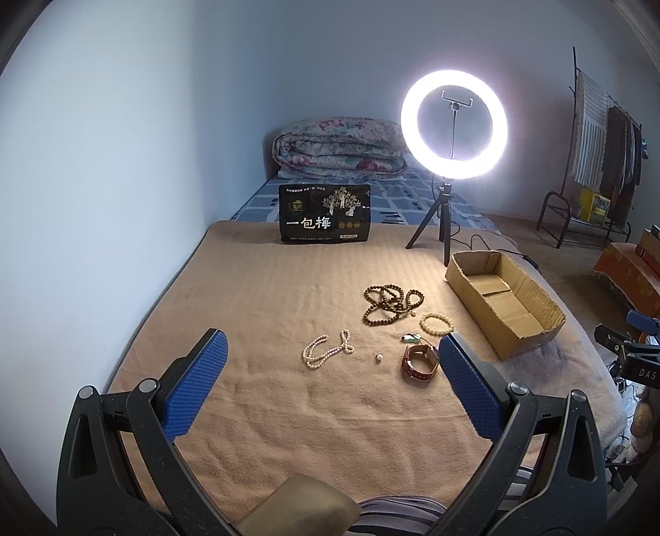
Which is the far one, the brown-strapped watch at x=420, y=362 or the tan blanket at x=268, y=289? the tan blanket
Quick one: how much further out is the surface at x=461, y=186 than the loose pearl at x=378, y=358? around 1.394 m
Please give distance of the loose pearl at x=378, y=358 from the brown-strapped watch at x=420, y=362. around 0.067 m
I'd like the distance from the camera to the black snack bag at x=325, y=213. around 0.641 m
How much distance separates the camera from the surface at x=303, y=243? around 0.669 m
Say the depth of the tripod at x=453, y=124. around 0.466 m
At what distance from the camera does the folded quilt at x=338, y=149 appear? around 1.213 m
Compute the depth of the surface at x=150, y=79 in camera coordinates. around 0.320 m
